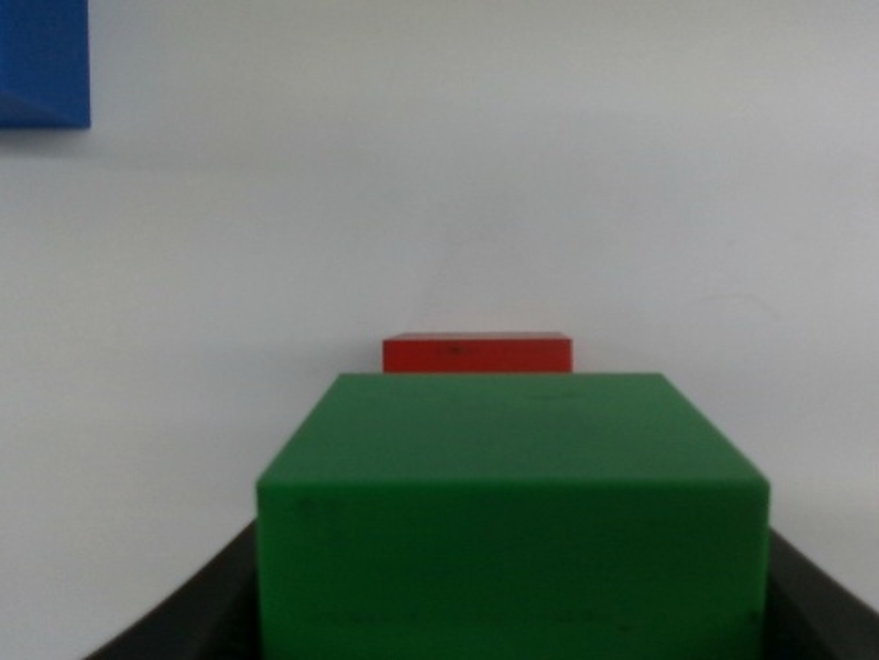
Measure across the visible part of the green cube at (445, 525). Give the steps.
Real size: about 5.2 cm
Edge pixels: (259, 525), (767, 525)
Size in pixels = 767 - 259 = 508 px
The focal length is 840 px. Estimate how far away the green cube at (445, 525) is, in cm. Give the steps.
Depth = focal length * real size / size in pixels = 840 * 5.2 / 508 = 8.6 cm
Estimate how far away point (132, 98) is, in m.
0.25
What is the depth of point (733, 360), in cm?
25.6
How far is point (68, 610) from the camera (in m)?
0.26
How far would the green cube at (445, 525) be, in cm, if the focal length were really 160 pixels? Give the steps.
Depth = focal length * real size / size in pixels = 160 * 5.2 / 508 = 1.6 cm
